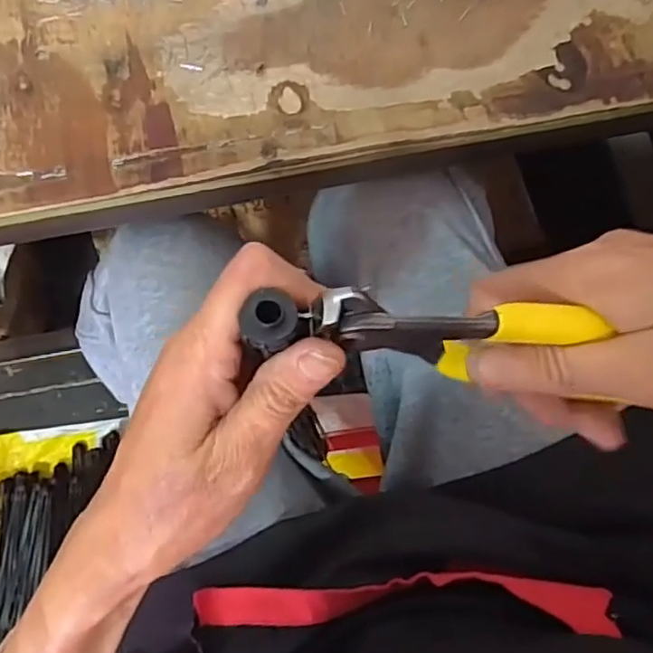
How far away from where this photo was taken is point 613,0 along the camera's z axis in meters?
0.39

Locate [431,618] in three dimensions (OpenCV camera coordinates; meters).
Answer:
(0.063, 0.176, 0.405)

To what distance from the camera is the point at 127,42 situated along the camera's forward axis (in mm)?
379

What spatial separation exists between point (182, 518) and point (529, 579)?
0.860ft

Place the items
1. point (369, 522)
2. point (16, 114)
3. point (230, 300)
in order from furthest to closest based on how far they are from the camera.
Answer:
point (369, 522)
point (16, 114)
point (230, 300)

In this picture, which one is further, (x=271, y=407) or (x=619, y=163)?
(x=619, y=163)

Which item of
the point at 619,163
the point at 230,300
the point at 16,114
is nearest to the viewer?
the point at 230,300

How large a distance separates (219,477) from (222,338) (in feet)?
0.16

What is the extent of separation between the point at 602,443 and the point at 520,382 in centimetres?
6.9

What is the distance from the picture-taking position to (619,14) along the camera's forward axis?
392mm

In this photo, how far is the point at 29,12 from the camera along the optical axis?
0.38 metres

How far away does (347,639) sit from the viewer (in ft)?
1.35

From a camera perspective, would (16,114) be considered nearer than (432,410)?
Yes

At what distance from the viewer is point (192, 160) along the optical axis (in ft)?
1.21

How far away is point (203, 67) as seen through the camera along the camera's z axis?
1.248 ft

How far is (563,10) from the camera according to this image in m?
0.39

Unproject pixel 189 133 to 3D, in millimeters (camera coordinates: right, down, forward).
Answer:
(-84, -118, 372)

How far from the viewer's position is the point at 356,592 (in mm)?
406

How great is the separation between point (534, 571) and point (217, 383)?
0.949 feet

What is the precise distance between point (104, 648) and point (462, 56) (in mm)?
369

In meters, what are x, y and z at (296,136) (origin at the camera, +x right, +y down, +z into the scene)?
(-0.019, -0.116, 0.374)

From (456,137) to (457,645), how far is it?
306 millimetres

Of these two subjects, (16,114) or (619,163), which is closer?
(16,114)
